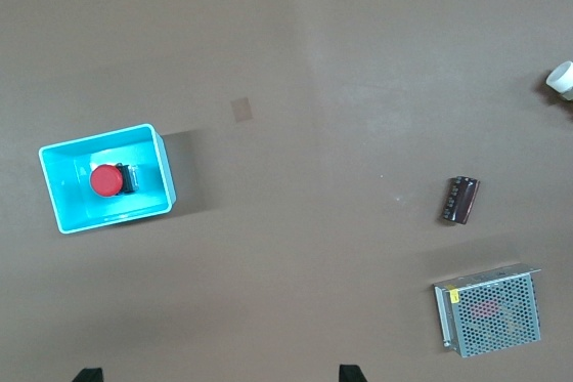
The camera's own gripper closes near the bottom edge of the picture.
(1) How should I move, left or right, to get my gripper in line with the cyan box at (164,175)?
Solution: left
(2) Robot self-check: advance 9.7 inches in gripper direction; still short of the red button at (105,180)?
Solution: Yes
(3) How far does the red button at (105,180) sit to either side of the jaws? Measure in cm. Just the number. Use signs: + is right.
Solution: -16.0
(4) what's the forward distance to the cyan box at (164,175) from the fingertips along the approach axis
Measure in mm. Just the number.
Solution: 326
